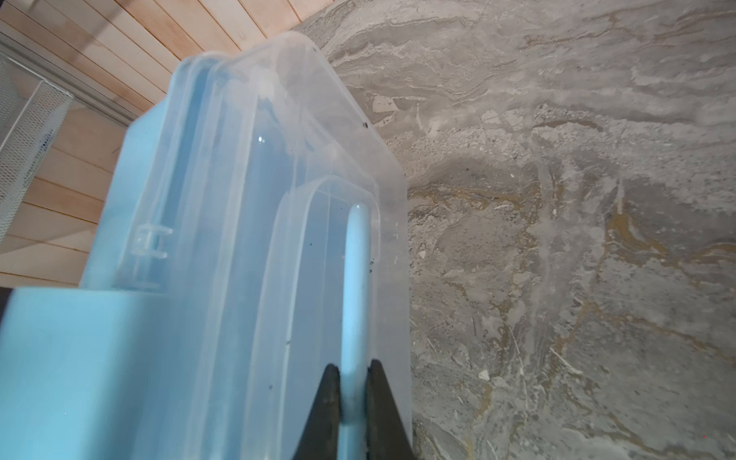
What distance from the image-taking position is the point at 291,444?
0.11 meters

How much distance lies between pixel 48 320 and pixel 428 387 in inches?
7.80

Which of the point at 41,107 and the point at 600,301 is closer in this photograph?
the point at 600,301

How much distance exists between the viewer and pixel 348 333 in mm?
69

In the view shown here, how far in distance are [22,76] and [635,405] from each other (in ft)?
2.99

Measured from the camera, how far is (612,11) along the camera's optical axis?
0.22 metres

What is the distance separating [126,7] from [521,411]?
0.76 meters

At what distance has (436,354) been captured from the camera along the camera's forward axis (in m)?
0.20

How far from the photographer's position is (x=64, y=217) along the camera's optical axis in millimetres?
562

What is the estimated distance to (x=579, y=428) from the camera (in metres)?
0.16

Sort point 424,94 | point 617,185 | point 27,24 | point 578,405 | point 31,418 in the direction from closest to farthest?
point 31,418 < point 578,405 < point 617,185 < point 424,94 < point 27,24

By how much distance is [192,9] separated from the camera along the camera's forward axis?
1.455 ft

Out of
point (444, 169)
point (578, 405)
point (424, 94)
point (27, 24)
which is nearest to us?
point (578, 405)

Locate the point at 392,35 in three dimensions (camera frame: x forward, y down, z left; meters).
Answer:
(0.320, -0.215, -0.027)

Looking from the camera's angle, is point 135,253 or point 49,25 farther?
point 49,25

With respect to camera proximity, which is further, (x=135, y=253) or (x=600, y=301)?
(x=600, y=301)

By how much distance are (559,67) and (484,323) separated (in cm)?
19.5

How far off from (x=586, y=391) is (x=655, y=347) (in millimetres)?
40

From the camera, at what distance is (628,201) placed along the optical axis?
0.594ft

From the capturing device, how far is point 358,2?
37.3 centimetres

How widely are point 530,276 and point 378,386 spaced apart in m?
0.15

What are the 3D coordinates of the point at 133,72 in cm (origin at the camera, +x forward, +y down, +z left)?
(55.7, -33.1, 52.7)

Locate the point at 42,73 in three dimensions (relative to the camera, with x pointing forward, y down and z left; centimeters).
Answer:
(48.1, -29.5, 65.5)
